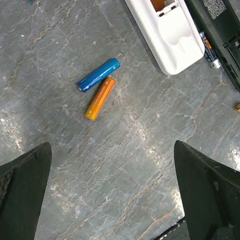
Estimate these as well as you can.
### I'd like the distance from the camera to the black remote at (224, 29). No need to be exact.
0.23 metres

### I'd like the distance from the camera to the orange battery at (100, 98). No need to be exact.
0.21 metres

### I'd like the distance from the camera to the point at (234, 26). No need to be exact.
0.24 metres

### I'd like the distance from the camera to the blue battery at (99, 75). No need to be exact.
0.21 metres

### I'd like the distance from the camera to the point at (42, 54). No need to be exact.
0.20 metres

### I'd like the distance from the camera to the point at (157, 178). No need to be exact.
0.25 metres

